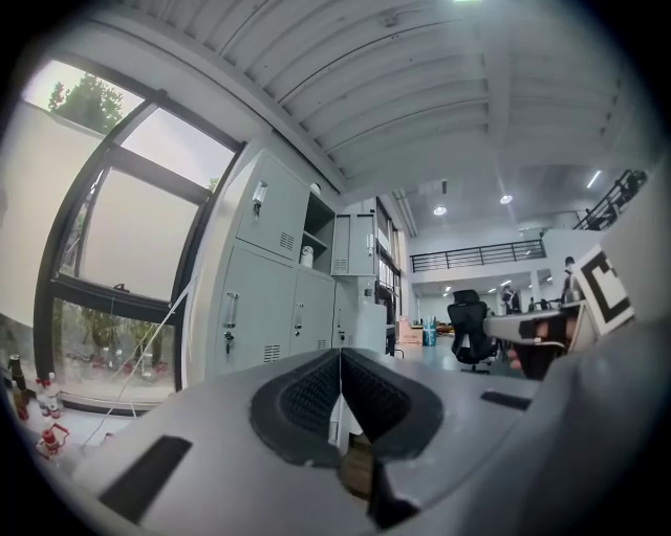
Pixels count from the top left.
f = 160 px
[request] Farther one, the spot at pixel (310, 187) or the spot at pixel (446, 242)?
[reply] spot at pixel (446, 242)
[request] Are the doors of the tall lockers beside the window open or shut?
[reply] Shut
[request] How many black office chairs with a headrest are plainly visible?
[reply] One
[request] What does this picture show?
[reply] A fisheye view over a gripper's dark jaws shows a bright indoor space with pale lockers, a tall window on the left, and a black office chair in the background.
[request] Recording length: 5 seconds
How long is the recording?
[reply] 5 seconds
[request] please estimate depth for the point seen at (305, 254)
Measure in feet. Digits only.
[reply] 2.6
[request] The spot at pixel (451, 241) — depth in feet? Digits only.
[reply] 18.0
